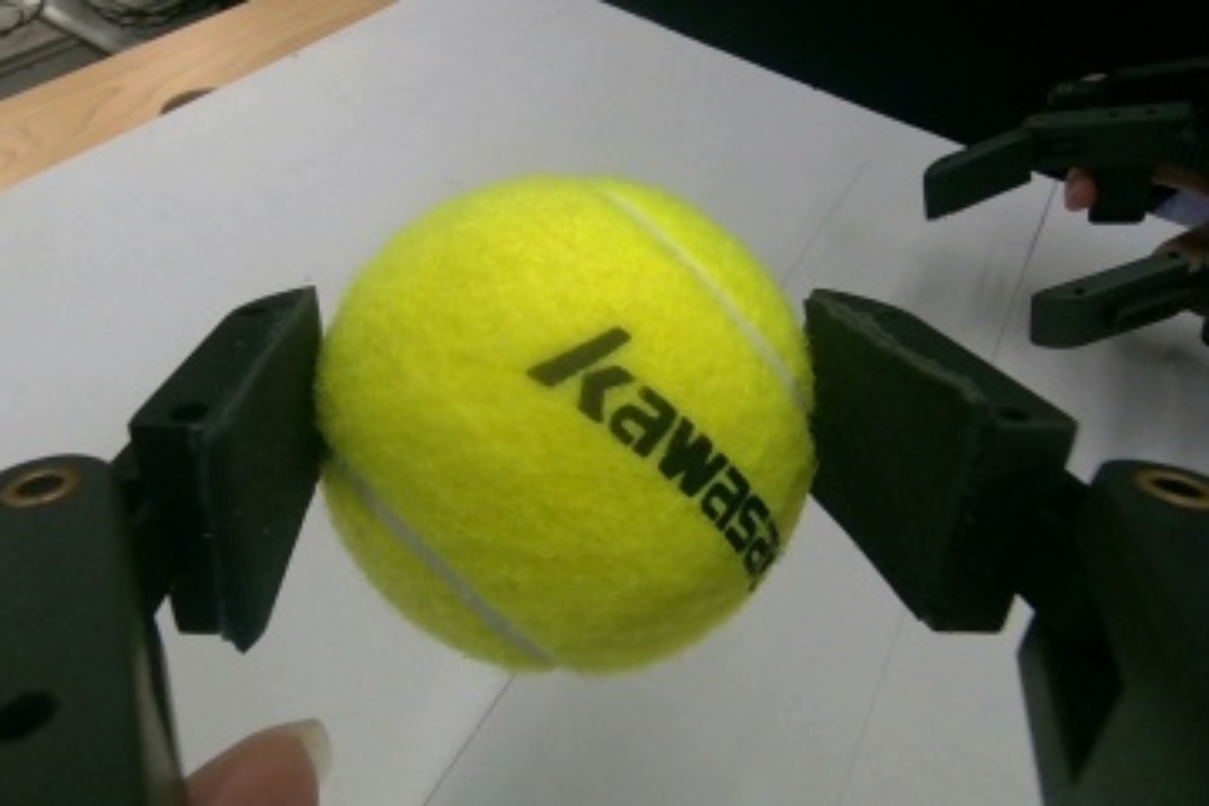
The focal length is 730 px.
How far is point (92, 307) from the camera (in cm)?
28.0
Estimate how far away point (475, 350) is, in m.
0.068
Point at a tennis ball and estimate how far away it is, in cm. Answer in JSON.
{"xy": [565, 361], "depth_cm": 6.7}
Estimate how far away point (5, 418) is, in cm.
24.6
